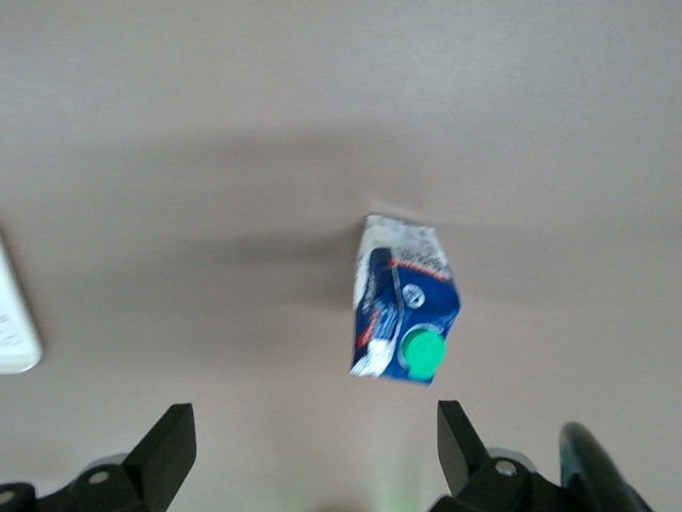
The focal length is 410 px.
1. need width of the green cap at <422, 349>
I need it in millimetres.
I'd estimate 30 millimetres.
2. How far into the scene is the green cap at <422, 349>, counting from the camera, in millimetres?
Roughly 296 millimetres from the viewpoint.
